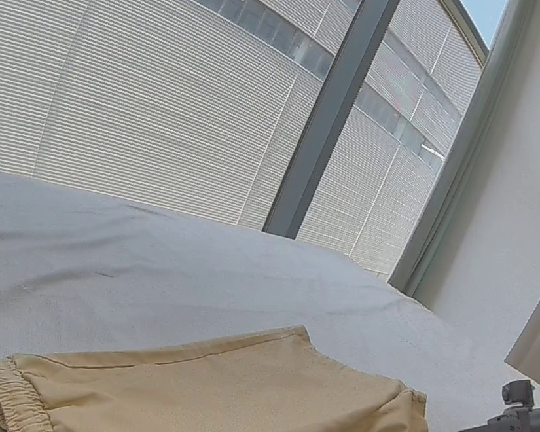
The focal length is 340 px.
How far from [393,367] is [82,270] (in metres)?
0.58

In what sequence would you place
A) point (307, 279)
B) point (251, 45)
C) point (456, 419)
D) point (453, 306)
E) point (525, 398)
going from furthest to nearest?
1. point (453, 306)
2. point (251, 45)
3. point (307, 279)
4. point (456, 419)
5. point (525, 398)

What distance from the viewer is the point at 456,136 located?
6.376ft

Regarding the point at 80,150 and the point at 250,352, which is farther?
the point at 80,150

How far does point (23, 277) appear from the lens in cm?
39.7

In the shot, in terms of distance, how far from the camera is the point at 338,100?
148.3cm

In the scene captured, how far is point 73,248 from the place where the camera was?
0.56 metres

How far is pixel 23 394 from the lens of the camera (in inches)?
7.20

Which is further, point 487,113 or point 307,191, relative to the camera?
point 487,113

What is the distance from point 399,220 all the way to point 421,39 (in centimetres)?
104.1

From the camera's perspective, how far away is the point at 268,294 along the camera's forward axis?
720mm

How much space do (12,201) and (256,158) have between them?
98.8cm

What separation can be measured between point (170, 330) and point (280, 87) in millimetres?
1231

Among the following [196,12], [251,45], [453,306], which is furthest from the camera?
[453,306]

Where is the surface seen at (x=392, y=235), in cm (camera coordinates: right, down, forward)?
(74.7, 10.3, 199.8)

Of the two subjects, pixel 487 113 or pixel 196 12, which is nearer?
pixel 196 12

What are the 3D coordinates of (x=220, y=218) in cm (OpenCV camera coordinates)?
(-21.2, 0.7, 147.1)

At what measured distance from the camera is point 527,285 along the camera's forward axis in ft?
5.20

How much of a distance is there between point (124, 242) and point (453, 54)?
6.847 feet

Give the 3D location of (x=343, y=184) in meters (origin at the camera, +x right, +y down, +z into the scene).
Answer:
(0.365, -0.161, 1.681)

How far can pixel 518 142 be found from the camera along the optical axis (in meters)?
1.80

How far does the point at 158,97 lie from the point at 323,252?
3.100 ft

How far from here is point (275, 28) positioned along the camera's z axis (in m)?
1.32
